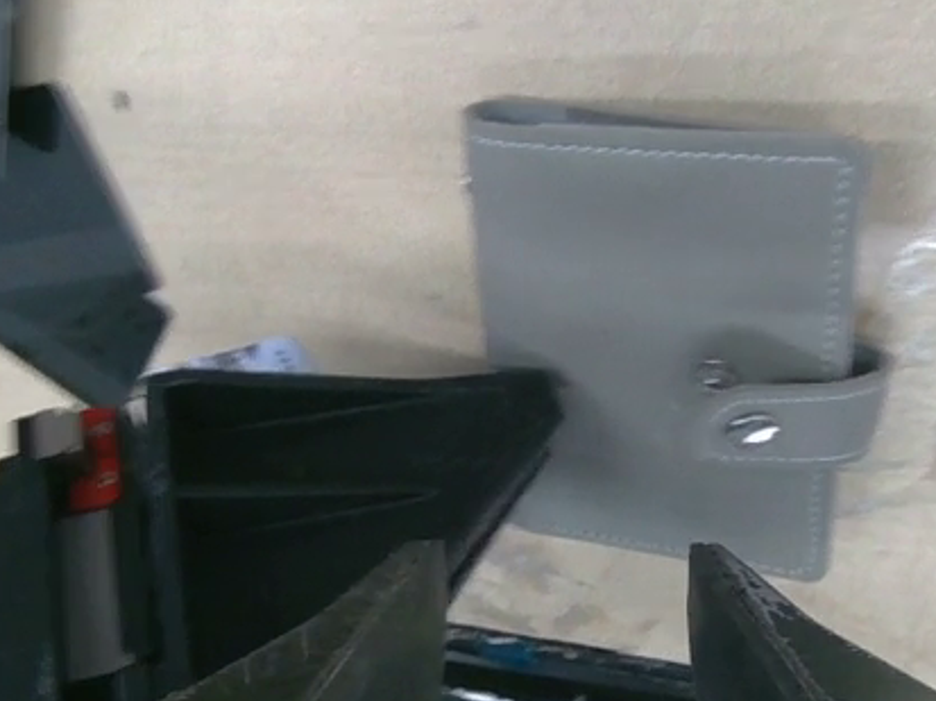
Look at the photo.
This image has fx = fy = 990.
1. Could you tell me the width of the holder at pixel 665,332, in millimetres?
85
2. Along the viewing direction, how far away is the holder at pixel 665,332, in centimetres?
19.7
